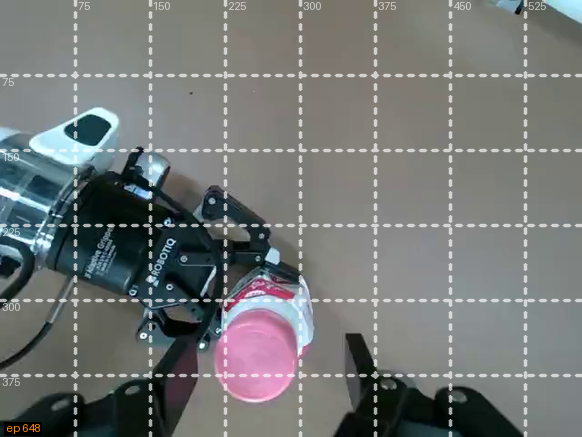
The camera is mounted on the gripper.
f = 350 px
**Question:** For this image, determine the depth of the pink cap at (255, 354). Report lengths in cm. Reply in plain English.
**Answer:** The pink cap at (255, 354) sits 16.5 centimeters from the camera.

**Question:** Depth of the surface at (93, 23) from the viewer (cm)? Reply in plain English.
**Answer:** The camera sees the surface at (93, 23) at a depth of 39.5 centimeters.

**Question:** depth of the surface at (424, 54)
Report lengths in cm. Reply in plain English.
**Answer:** The surface at (424, 54) has a depth from the camera of 39.7 centimeters.

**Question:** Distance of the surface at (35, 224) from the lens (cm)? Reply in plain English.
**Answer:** The estimated depth of the surface at (35, 224) from the camera is 20.7 centimeters.

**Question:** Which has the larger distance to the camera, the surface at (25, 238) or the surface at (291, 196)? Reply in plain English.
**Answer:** When the surface at (25, 238) and the surface at (291, 196) are compared by camera distance, the farther is the surface at (291, 196).

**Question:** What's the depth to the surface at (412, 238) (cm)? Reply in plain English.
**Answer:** From the viewpoint of this photo, the surface at (412, 238) is 37.7 centimeters away.

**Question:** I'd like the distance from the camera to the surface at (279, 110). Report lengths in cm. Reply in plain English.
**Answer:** The surface at (279, 110) is at a depth of 38.9 centimeters.

